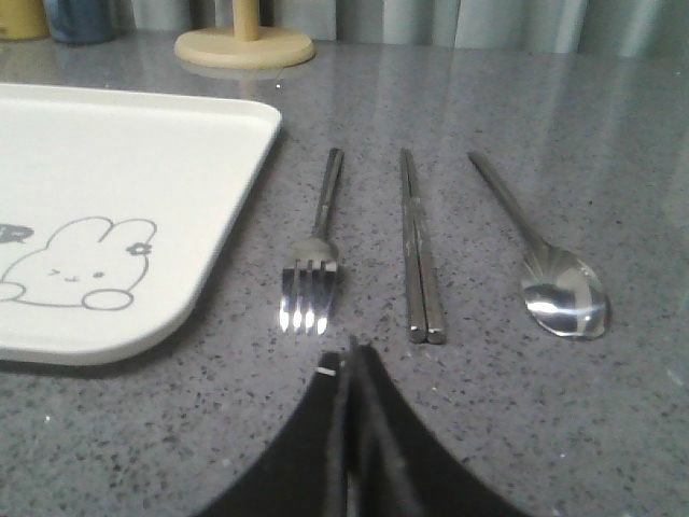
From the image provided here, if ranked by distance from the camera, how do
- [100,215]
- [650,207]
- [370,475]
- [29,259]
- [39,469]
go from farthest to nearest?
[650,207] > [100,215] > [29,259] > [39,469] > [370,475]

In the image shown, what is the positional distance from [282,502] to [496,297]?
0.185m

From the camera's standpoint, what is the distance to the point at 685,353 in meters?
0.207

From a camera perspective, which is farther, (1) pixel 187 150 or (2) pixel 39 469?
(1) pixel 187 150

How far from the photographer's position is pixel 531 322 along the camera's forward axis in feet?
0.720

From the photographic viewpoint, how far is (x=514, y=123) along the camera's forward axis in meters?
0.423

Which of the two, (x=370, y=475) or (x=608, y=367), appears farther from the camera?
(x=608, y=367)

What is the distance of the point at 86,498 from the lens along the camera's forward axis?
151mm

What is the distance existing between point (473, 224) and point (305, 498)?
0.237m

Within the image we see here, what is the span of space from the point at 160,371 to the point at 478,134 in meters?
0.297

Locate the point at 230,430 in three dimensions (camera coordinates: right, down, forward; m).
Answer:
(-0.035, 0.059, 0.170)

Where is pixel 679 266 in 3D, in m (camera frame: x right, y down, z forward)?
(0.163, 0.010, 0.257)

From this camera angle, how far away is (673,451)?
0.553 ft

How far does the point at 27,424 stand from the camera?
169 mm

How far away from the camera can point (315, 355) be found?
19.9 centimetres

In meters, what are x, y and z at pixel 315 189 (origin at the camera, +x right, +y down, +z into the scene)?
(-0.015, -0.034, 0.315)

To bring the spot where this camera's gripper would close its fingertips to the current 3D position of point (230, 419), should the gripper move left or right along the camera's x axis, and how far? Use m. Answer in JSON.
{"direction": "left", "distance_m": 0.039}

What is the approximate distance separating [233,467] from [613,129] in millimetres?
388

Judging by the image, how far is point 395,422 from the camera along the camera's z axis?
8.3cm

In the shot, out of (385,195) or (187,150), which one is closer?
(385,195)

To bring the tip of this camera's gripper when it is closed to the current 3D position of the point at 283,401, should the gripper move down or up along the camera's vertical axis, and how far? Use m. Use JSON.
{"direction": "down", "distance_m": 0.021}

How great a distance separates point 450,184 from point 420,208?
0.045 metres

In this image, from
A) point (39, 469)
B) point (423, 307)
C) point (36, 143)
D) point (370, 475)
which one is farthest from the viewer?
point (36, 143)

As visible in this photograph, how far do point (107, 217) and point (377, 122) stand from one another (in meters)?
0.220

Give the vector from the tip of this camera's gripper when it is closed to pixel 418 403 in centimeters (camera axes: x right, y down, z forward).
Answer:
(2.3, 2.2, 6.5)

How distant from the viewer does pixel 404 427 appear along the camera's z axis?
81 mm

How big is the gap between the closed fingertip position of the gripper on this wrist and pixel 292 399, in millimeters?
71
